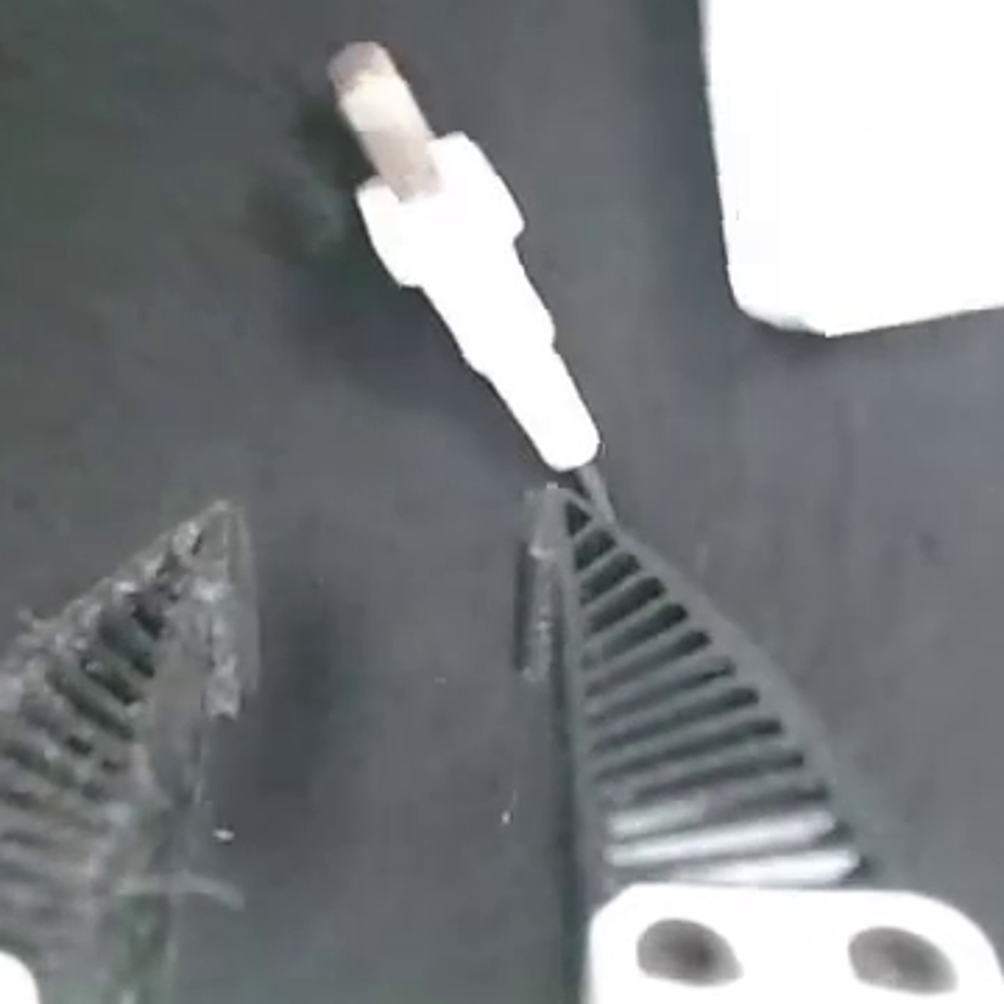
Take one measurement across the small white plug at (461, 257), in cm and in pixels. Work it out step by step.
Actual size ≈ 5.6 cm
Endpoints: (355, 45), (567, 469)
Size in pixels = sqrt((567 - 355)^2 + (469 - 45)^2) = 474 px
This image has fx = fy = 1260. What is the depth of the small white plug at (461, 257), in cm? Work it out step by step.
Distance from the camera = focal length * actual size / size in pixels = 1260 * 5.6 / 474 = 14.9 cm
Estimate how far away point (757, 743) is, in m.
0.098
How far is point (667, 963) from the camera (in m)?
0.078
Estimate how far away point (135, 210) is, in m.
0.142
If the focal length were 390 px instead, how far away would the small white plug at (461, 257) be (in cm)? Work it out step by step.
Distance from the camera = focal length * actual size / size in pixels = 390 * 5.6 / 474 = 4.6 cm
